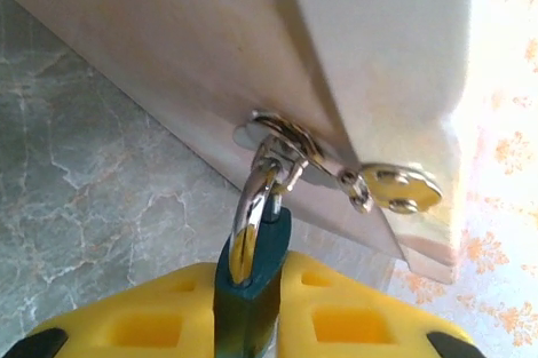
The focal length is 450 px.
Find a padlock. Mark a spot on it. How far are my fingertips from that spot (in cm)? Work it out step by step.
Where the fingertips would meet: at (243, 282), depth ≈ 9.4 cm
Padlock: at (255, 248), depth ≈ 8.4 cm
Ahead = object depth − fingertip depth = 8.4 − 9.4 = -1.0 cm
Right of the fingertips ≈ 0.2 cm
Down from the fingertips ≈ -1.0 cm
Straight-line distance = √(ahead² + right² + down²) = √((-1.0)² + 0.2² + (-1.0)²) = 1.4 cm
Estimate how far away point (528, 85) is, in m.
0.608
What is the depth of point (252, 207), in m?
0.081
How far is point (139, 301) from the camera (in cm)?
7.3
